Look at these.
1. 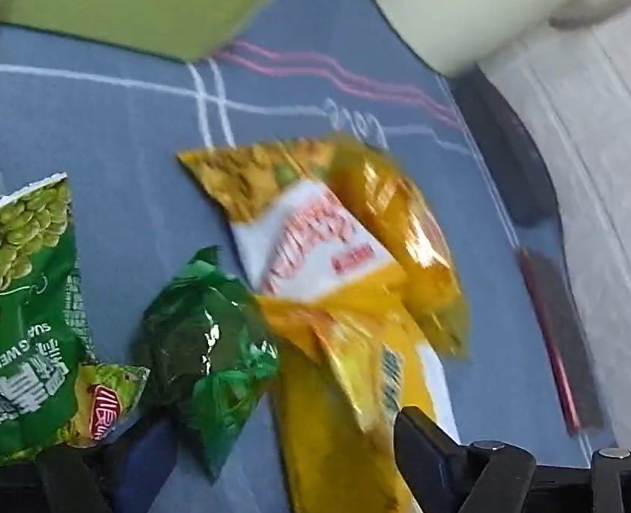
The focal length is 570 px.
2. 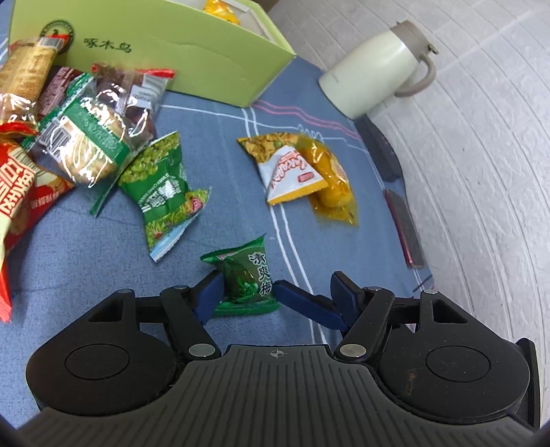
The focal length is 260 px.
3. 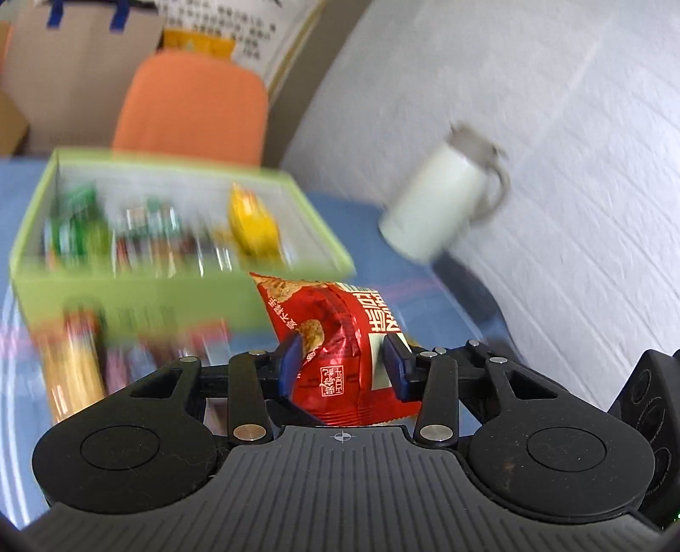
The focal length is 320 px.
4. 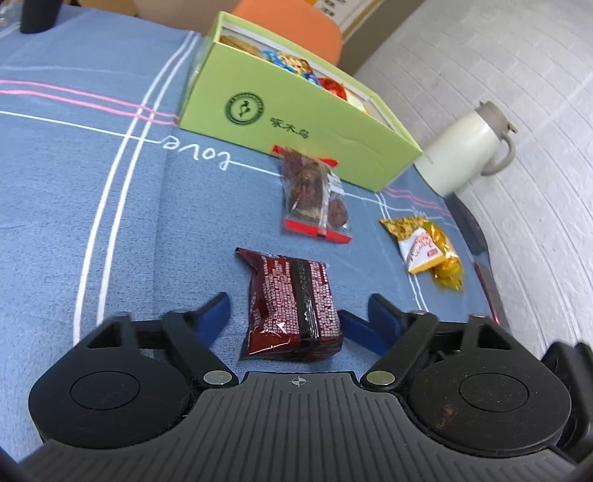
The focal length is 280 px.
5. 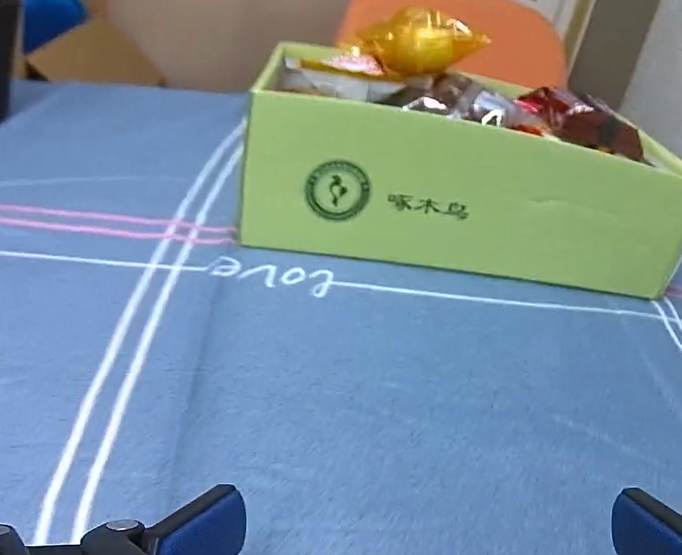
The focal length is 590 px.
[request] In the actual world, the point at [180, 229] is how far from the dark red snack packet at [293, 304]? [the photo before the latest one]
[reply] 9cm
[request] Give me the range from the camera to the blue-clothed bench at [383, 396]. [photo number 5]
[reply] 25cm
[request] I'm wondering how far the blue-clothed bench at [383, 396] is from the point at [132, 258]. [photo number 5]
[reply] 16cm
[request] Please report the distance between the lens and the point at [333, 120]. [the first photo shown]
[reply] 32cm
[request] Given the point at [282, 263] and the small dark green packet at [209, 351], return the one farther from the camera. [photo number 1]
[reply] the point at [282, 263]
